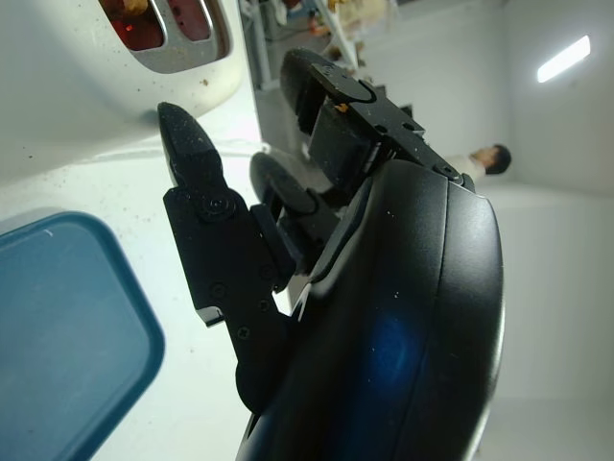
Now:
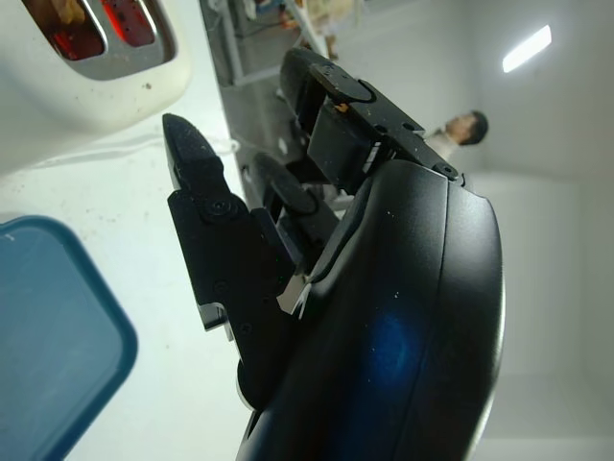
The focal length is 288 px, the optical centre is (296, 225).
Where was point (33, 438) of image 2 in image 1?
[57, 441]
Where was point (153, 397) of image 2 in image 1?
[176, 402]
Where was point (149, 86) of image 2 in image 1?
[206, 83]
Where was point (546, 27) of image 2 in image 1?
[585, 37]
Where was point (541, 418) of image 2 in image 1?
[562, 446]
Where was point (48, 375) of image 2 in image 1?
[77, 375]
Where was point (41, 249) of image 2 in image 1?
[78, 245]
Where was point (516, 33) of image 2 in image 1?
[553, 43]
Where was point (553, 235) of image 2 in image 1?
[586, 255]
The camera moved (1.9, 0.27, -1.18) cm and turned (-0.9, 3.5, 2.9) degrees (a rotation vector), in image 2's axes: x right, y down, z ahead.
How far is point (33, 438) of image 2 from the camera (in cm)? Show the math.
Match in image 1: (57, 441)
Lens distortion: too large to triangulate
Estimated depth ≈ 19.5 cm
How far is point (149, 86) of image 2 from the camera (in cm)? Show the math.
Match in image 1: (206, 83)
Lens distortion: small
Corrected for the turn = (206, 83) rotated by (0.9, -3.5, -2.9) degrees = (178, 79)
Shift in x = 178 − 149 = 29 px
Pixels from centre = 178 − 296 = -118 px
Depth = (focal length × move right − pixels from centre × move ahead) / shift = (288 × 1.9 − (-118) × (-1.18)) / 29 = (547.2 − 139.24) / 29 = 407.96 / 29 = 14.1 cm
